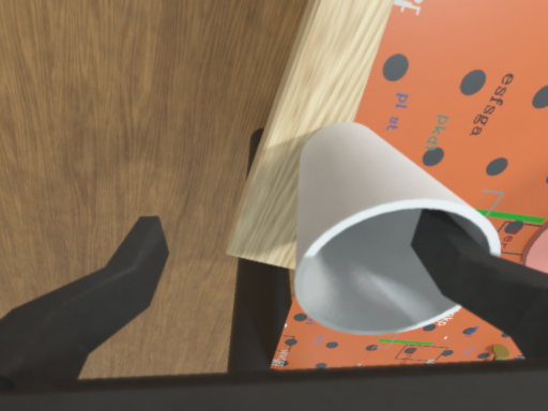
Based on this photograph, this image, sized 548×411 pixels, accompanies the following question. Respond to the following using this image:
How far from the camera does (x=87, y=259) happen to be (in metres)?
1.242

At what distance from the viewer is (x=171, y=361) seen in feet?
5.753

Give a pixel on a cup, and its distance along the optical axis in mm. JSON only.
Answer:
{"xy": [376, 248], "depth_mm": 155}

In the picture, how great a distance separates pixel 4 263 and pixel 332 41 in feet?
5.374

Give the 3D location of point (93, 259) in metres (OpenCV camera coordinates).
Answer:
(-0.762, 0.228, 1.243)

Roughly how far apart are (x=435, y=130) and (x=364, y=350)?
247 mm

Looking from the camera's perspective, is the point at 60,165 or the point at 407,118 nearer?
the point at 407,118

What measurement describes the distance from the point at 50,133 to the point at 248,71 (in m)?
0.650

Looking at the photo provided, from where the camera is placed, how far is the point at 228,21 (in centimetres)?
75.6

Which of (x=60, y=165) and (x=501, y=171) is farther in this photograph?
(x=60, y=165)

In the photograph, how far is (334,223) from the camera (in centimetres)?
9.2

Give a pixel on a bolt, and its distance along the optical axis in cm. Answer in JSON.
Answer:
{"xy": [500, 352], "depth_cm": 30.7}

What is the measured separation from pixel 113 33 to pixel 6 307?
1.438 metres

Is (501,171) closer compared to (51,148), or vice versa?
(501,171)

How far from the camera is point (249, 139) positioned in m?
0.945

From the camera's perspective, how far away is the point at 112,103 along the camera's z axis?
86.8cm

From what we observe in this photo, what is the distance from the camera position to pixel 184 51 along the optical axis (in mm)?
794

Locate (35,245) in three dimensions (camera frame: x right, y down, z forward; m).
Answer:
(-0.963, 0.162, 1.189)

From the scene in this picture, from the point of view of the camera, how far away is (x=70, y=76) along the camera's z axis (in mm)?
822
